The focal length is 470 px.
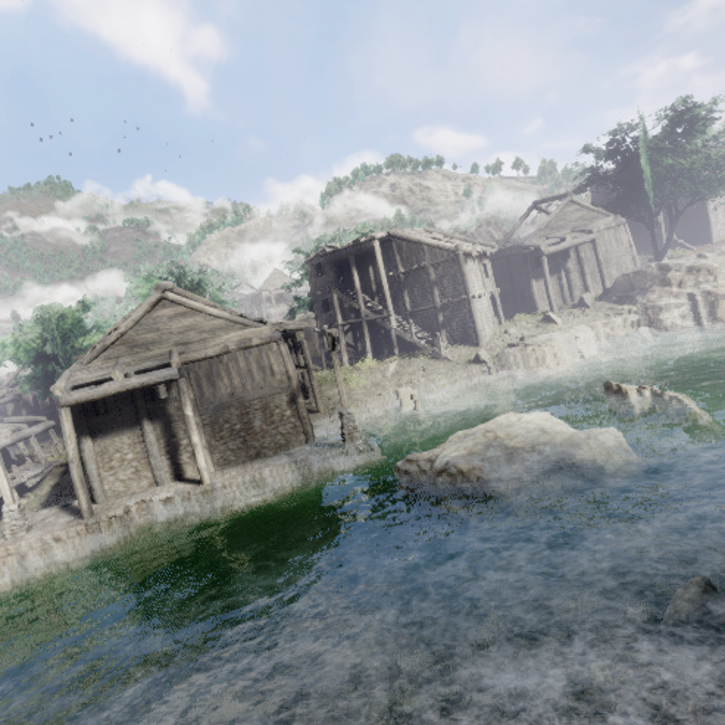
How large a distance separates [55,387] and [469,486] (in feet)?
50.7

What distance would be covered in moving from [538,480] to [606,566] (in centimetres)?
371

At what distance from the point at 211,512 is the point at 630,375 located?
2040 centimetres

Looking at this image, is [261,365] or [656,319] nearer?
[261,365]

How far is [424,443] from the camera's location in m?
21.0

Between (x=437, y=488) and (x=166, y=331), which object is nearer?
(x=437, y=488)

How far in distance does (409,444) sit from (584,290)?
1036 inches

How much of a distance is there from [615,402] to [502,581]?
1001 centimetres

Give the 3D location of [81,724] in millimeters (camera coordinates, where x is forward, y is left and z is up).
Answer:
(8230, 5380, -6931)

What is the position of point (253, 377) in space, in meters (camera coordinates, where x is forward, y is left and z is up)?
(21.75, 5.16, -0.72)

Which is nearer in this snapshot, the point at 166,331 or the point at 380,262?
the point at 166,331

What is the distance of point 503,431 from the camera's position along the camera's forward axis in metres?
15.5

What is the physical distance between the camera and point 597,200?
2316 inches

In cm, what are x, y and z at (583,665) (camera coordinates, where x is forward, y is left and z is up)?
(689, -319, -442)

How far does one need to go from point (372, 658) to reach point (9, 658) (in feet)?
34.0

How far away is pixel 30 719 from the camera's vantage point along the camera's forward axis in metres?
8.70

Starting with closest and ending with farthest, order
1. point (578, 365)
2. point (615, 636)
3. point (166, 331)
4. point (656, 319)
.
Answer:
point (615, 636)
point (166, 331)
point (578, 365)
point (656, 319)

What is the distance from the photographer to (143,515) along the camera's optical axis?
61.7 feet

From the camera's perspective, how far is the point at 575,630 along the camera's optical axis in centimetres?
780

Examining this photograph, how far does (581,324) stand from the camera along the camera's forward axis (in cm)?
3328

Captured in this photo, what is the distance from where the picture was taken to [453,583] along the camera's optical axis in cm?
1029

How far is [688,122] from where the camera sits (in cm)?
4137

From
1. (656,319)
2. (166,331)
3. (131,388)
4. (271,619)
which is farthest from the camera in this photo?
(656,319)
